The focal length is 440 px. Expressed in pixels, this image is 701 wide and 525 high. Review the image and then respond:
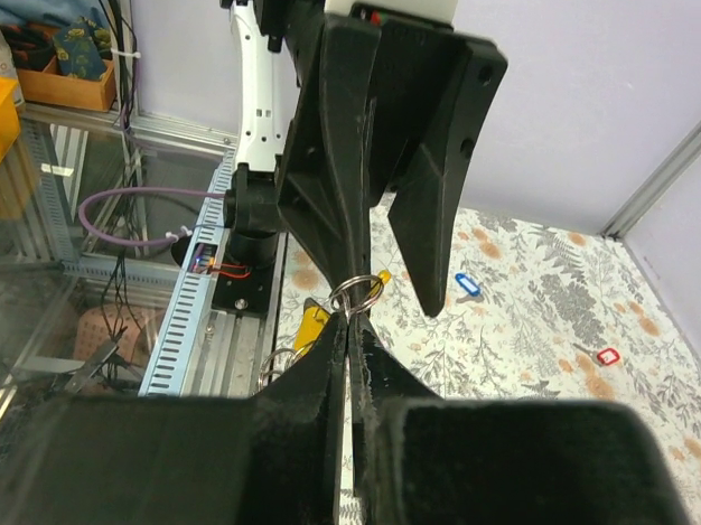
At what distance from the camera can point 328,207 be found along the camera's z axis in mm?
205

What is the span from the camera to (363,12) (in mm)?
181

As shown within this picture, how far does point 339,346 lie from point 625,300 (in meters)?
0.844

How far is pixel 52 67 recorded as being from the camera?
71.4 cm

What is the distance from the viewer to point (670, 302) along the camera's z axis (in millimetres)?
819

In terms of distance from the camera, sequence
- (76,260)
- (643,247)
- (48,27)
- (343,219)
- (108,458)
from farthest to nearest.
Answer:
(643,247) → (48,27) → (76,260) → (343,219) → (108,458)

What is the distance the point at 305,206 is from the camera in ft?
0.738

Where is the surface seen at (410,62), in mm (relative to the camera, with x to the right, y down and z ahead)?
(26, -87, 191)

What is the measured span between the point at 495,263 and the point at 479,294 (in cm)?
9.4

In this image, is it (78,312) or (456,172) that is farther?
(78,312)

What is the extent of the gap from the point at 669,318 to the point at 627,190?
283mm

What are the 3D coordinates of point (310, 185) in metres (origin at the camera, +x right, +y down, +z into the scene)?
(-0.019, -0.037, 0.213)

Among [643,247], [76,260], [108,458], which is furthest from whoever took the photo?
[643,247]

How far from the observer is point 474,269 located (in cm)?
73.0

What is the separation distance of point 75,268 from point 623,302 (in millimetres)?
866

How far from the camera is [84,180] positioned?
63.5cm

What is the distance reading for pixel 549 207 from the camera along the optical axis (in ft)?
3.097

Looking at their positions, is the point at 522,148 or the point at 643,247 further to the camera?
the point at 643,247

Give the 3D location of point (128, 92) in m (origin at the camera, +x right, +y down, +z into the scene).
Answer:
(-0.368, -0.282, 0.722)

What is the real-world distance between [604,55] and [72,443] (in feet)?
2.909

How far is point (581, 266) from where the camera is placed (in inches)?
32.37

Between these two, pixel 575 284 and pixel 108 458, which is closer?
pixel 108 458
